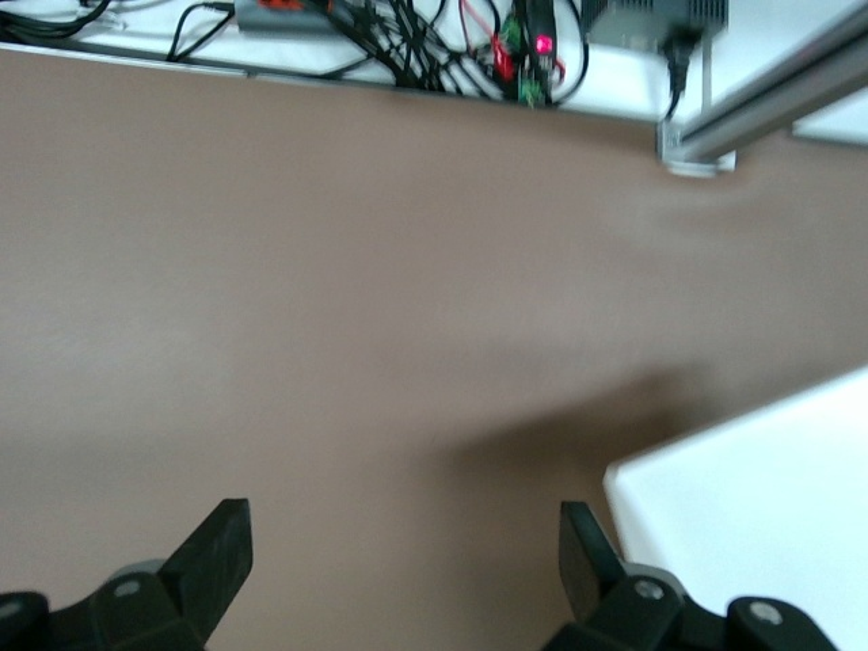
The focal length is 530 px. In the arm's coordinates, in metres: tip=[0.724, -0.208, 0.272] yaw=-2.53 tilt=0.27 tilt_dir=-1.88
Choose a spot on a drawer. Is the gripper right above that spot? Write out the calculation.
Drawer: at (760, 502)
Spot straight below the gripper: (355, 432)
Offset right in the picture ≈ 0.233 m
Offset up in the picture ≈ -0.035 m
Picture right, in the arm's axes = (cos(yaw), sin(yaw)) = (cos(-2.53), sin(-2.53)) = (-0.819, -0.574)
Picture up, in the arm's axes = (-sin(yaw), cos(yaw)) = (0.574, -0.819)
Move = offset right × picture right + offset up × picture up = 0.233 × (-0.819, -0.574) + (-0.035) × (0.574, -0.819) = (-0.211, -0.105) m
New position = tip + move = (0.724, -0.208) + (-0.211, -0.105) = (0.513, -0.313) m
Distance to move = √((-0.211)² + (-0.105)²) = 0.236 m
Lined up (within 0.02 m)? 0.236 ≥ 0.02, so no
